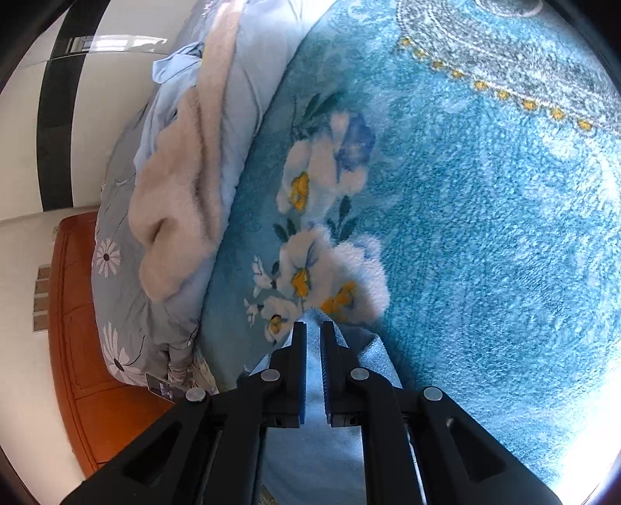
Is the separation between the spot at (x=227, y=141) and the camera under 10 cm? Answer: no
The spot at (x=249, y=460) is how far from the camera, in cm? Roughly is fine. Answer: 4
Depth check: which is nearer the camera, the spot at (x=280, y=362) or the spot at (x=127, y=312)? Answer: spot at (x=280, y=362)
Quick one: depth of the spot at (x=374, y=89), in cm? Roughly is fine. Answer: 12
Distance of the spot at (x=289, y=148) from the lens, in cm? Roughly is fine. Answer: 18
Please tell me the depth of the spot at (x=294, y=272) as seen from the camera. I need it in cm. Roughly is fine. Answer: 20
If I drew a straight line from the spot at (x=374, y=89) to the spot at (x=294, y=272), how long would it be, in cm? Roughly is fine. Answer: 16
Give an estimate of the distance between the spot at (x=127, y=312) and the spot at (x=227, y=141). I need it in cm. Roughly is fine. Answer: 61
